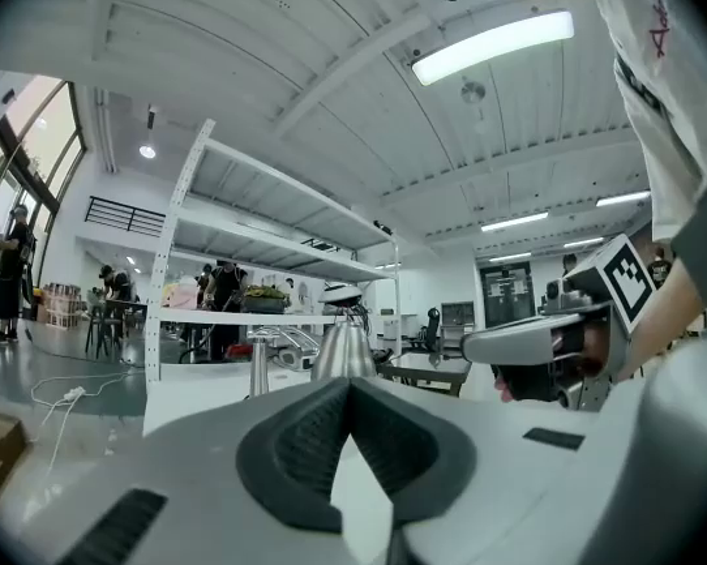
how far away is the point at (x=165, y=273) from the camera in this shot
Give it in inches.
22.3 in.
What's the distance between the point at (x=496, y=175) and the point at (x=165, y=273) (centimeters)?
354.0 cm.
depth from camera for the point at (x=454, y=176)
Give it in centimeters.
226.3 cm.
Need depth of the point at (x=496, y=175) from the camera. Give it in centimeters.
224.2 cm.
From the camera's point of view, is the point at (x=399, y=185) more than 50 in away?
Yes.
